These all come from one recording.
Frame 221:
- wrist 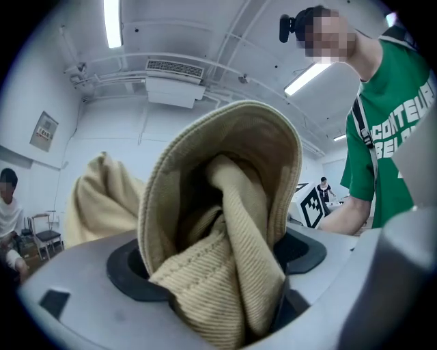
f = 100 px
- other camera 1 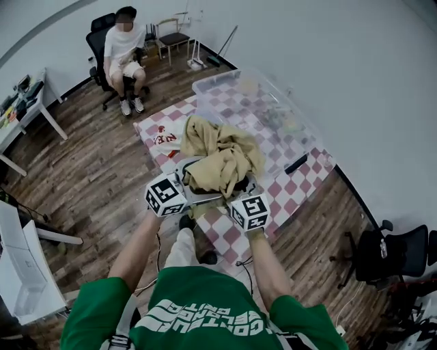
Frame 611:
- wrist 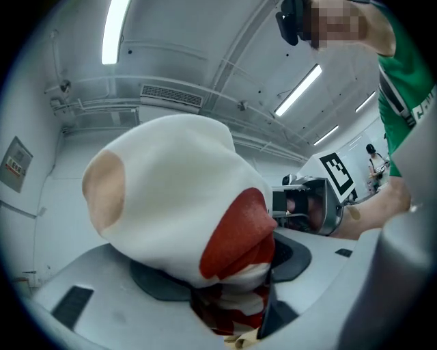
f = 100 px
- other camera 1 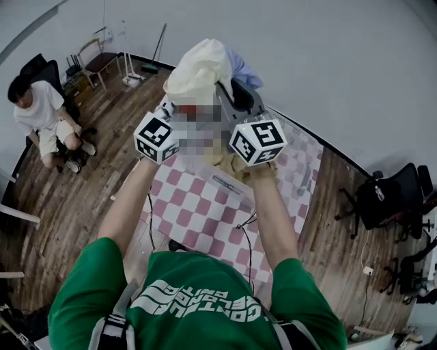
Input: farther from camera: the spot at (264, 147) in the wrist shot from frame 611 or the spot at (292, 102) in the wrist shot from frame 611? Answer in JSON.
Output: {"value": "spot at (264, 147) in the wrist shot from frame 611"}
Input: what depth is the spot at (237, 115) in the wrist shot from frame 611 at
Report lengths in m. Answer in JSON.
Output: {"value_m": 2.30}
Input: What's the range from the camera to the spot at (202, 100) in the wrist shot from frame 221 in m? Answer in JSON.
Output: {"value_m": 1.70}
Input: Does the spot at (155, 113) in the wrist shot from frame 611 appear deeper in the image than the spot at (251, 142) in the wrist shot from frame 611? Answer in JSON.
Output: {"value": false}
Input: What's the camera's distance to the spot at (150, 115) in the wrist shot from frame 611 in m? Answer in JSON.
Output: {"value_m": 1.20}
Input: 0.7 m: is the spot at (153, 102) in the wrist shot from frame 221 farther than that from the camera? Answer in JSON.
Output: {"value": true}
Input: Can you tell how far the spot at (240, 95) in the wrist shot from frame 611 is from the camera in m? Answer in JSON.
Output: {"value_m": 1.92}
